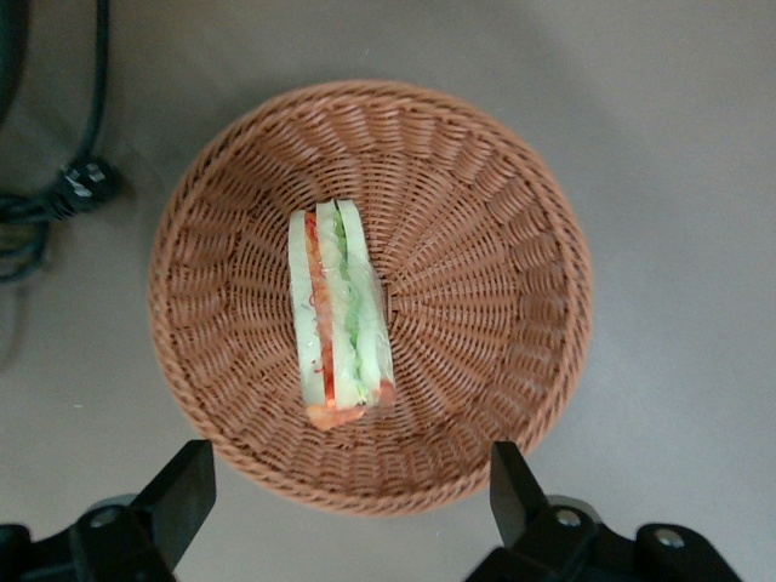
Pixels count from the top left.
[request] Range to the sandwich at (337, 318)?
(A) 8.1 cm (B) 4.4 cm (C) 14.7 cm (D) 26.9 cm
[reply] D
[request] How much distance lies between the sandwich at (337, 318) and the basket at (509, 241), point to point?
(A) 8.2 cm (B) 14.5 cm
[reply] B
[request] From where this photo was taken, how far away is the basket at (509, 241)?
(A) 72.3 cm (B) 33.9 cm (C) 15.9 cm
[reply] B
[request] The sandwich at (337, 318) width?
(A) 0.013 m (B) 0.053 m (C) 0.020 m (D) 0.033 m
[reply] B
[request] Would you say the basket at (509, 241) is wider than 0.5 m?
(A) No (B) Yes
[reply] A
